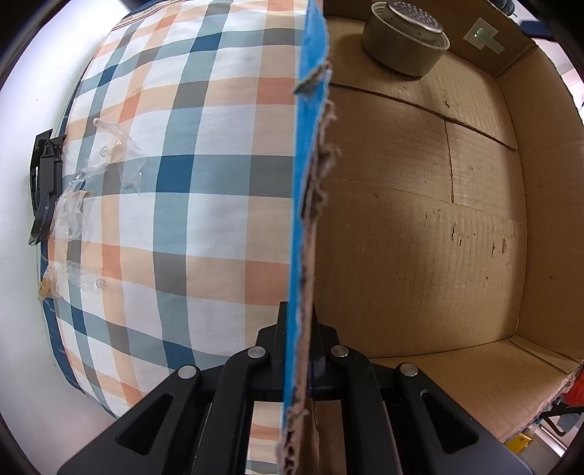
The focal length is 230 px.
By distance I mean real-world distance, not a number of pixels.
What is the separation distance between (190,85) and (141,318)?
20.9 centimetres

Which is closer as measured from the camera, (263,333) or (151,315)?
(263,333)

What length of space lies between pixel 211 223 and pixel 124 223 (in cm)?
8.6

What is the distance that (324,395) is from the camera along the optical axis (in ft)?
0.213

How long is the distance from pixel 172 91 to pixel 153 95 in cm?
2.2

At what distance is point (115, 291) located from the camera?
155 millimetres

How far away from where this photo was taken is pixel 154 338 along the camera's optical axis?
0.156m

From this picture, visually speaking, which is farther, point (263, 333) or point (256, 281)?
point (256, 281)

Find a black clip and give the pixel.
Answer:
[46,183]

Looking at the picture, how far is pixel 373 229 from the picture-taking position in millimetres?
144

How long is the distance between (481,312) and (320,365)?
0.177 m

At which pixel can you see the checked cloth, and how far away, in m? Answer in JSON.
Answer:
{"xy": [183, 183], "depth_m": 0.149}

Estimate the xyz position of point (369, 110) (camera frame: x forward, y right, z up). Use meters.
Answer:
(0.144, 0.059, 0.108)

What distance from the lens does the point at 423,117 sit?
0.469ft

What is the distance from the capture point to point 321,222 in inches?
5.70

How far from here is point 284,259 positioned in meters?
0.152

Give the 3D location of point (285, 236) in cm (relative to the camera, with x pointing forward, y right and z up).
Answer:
(15.1, -0.6, 0.8)

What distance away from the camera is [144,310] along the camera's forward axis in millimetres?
155
